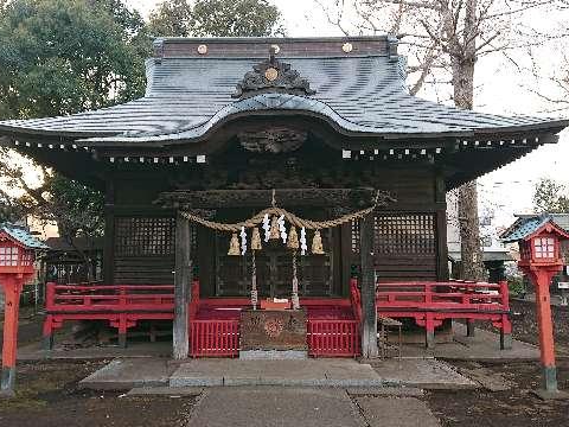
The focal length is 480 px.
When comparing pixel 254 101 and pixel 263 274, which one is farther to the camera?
pixel 263 274

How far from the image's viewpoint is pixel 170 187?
10.2 m

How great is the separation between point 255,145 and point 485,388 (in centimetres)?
588

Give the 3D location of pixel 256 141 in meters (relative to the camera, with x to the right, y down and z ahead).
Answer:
(-0.54, -1.38, 9.20)

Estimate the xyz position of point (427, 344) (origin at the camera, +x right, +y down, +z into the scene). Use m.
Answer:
(3.18, 2.92, 10.82)

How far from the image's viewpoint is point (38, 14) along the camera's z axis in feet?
69.2

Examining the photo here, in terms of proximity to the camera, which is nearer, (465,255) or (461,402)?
(461,402)

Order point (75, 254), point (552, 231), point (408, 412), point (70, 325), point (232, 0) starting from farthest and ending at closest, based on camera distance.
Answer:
point (232, 0)
point (75, 254)
point (70, 325)
point (552, 231)
point (408, 412)

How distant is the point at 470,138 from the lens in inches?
371

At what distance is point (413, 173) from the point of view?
11.8 metres

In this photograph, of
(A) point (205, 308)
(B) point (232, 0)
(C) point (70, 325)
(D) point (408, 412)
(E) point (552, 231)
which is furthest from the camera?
(B) point (232, 0)

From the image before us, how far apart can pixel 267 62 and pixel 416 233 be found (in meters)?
5.36

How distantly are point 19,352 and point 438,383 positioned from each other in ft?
29.3

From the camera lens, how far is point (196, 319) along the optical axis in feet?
32.5

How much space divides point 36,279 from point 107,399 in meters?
20.8

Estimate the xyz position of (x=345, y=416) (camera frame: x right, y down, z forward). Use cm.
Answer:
(83, 278, 658)

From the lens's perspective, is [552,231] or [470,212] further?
[470,212]

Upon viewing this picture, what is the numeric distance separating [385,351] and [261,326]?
9.17 feet

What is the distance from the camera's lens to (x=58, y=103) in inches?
829

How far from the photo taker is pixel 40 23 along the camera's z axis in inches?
825

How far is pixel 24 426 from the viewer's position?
6.41 m

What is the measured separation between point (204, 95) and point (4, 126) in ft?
19.7

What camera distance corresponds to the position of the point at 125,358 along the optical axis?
9.85m
